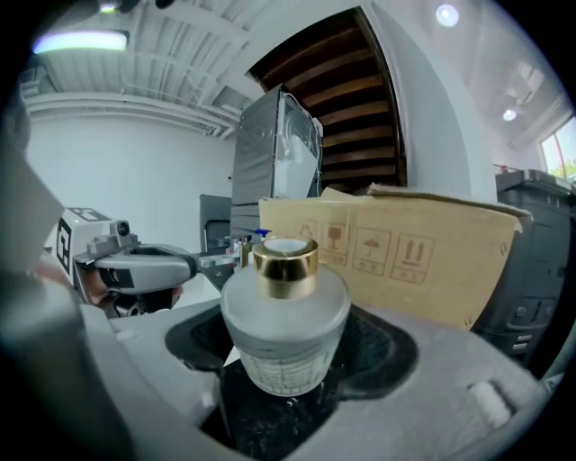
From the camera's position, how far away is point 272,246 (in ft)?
0.207

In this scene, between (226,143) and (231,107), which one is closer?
(231,107)

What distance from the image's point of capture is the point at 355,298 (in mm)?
213

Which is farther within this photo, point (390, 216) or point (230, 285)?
point (390, 216)

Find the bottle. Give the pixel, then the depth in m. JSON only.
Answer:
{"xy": [284, 305], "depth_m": 0.052}

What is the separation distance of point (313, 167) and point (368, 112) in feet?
3.531

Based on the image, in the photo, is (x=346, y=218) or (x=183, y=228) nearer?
(x=346, y=218)

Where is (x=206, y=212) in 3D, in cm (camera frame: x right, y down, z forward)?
(-133.5, -25.6, 199.6)

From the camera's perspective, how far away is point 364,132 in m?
1.380

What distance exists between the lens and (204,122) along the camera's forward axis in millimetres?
1679

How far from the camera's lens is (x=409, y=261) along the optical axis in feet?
0.495

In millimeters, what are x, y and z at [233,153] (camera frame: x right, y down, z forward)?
(-1110, -1509, 2408)

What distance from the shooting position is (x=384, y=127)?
3.956 ft

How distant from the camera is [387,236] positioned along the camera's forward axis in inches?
6.60

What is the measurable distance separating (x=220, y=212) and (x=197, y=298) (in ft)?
6.440

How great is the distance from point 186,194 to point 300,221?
2.372 meters

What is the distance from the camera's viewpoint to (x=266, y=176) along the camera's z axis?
78.1 cm

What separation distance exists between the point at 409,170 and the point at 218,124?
3.065m
